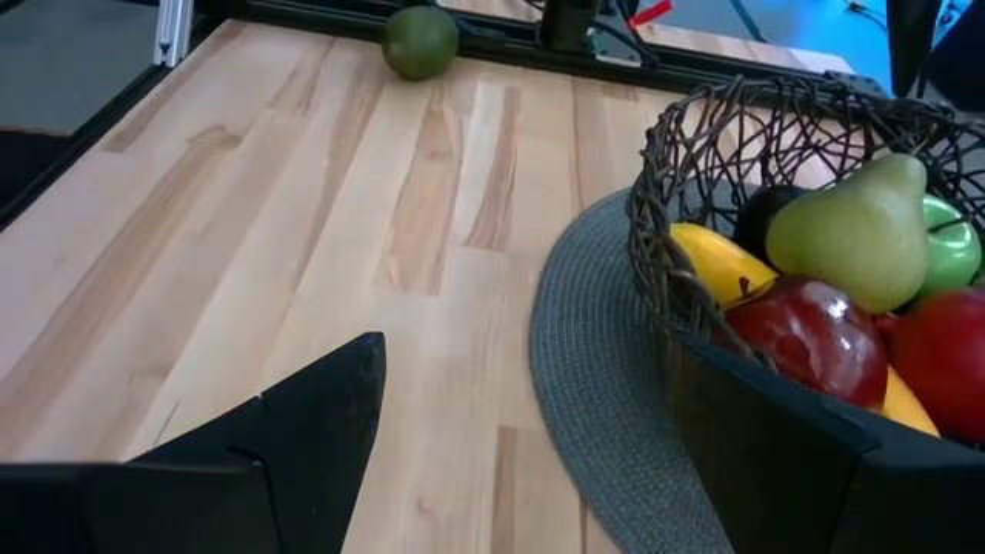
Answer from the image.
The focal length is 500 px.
[request] What direction, left or right, puts the gripper in line with the green apple seen at x=956, y=245?
[reply] Right.
[request] What is the fingertip distance to the pear?
[reply] 236 mm.
[request] sideways move needed to align with the fruit seen at x=798, y=322?
[reply] Right by 135 mm.
[request] Quick one: depth of the green apple seen at x=956, y=245?
[reply] 297 mm.
